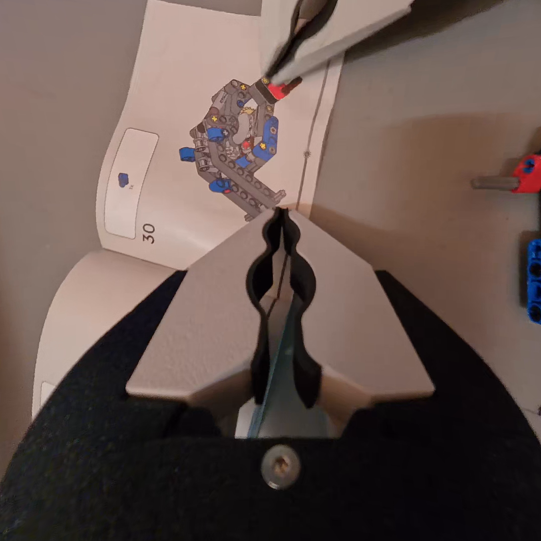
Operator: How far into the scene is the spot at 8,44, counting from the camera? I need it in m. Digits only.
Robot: 0.185
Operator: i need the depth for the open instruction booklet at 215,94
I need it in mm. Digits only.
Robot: 157
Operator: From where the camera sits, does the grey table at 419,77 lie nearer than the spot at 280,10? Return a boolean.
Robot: false
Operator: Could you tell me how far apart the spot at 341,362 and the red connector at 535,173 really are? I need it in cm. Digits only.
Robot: 9.9
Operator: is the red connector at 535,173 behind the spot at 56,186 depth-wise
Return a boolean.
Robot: false
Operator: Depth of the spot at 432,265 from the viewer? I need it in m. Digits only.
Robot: 0.139
